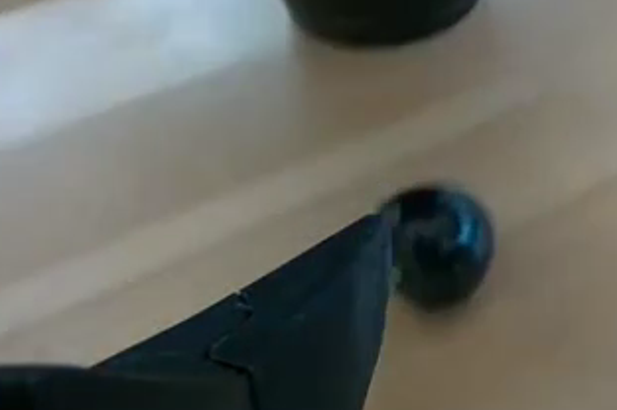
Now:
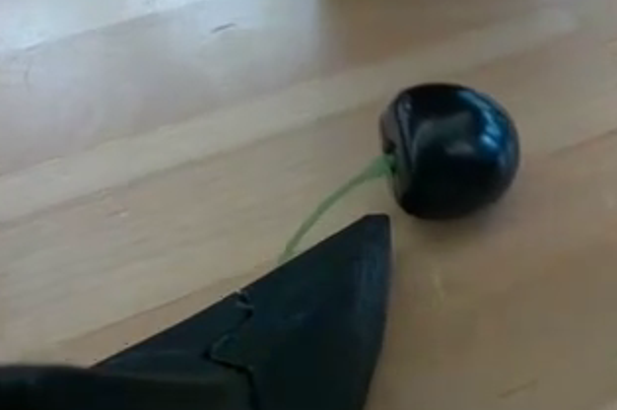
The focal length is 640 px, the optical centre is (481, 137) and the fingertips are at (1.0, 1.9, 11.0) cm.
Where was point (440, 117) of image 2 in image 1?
[425, 220]
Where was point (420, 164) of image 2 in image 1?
[404, 262]
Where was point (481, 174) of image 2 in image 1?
[462, 268]
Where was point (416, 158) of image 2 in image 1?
[400, 256]
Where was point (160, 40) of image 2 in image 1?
[154, 125]
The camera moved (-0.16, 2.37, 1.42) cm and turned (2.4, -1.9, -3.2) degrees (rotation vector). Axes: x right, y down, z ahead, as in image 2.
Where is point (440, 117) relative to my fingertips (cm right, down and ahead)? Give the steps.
Match in image 1: (425, 220)
Lens distortion: small
Corrected for the turn = (425, 220) rotated by (-2.4, 1.9, 3.2) degrees = (441, 244)
Shift in y = 244 - 117 = 127 px
Pixels from centre = 244 - 137 = 107 px
Depth = (focal length * move down - pixels from centre * move ahead) / shift = (640 * 2.37 - 107 * 1.42) / 127 = (1516.8 - 151.94) / 127 = 1364.86 / 127 = 10.7 cm
Right of the camera = (x - centre x) * depth / focal length = (440 - 481) * 10.7 / 640 = -0.7 cm
Down from the camera = (y - centre y) * depth / focal length = (117 - 137) * 10.7 / 640 = -0.3 cm
Offset = (right, down, depth) - fingertips = (-0.7, -0.3, 10.7) - (1.0, 1.9, 11.0) = (-1.7, -2.2, -0.3) cm
Is that point where the fingertips would close? no
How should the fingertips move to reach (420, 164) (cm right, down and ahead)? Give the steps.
Match in image 1: (404, 262)
Lens distortion: small
Corrected for the turn = (404, 262) rotated by (-2.4, 1.9, 3.2) degrees = (417, 286)
Shift in y = 286 - 164 = 122 px
Pixels from centre = 286 - 137 = 149 px
Depth = (focal length * move down - pixels from centre * move ahead) / shift = (640 * 2.37 - 149 * 1.42) / 122 = (1516.8 - 211.58) / 122 = 1305.22 / 122 = 10.7 cm
Right of the camera = (x - centre x) * depth / focal length = (420 - 481) * 10.7 / 640 = -1.0 cm
Down from the camera = (y - centre y) * depth / focal length = (164 - 137) * 10.7 / 640 = 0.5 cm
Offset = (right, down, depth) - fingertips = (-1.0, 0.5, 10.7) - (1.0, 1.9, 11.0) = (-2.0, -1.4, -0.3) cm
Is that point where the fingertips would close? maybe
